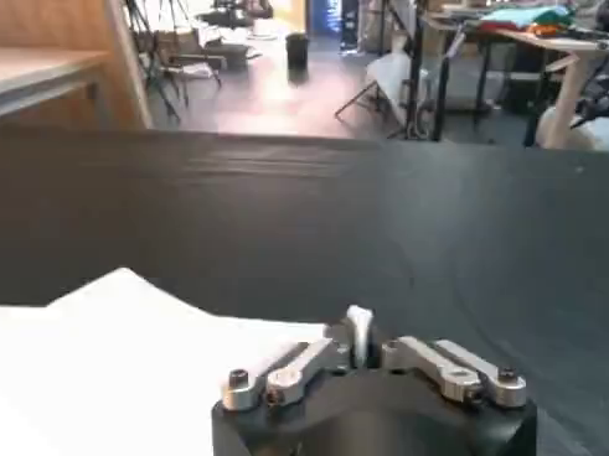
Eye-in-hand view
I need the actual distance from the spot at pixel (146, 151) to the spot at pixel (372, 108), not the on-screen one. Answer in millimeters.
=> 3433
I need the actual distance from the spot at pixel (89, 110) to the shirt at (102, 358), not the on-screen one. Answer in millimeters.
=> 1062
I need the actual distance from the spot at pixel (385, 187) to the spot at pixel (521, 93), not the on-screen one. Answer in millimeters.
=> 3864
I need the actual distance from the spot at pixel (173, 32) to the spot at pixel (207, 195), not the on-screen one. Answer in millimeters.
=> 5164
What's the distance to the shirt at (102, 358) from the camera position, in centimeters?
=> 21.5
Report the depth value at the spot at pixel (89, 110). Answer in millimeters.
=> 1101
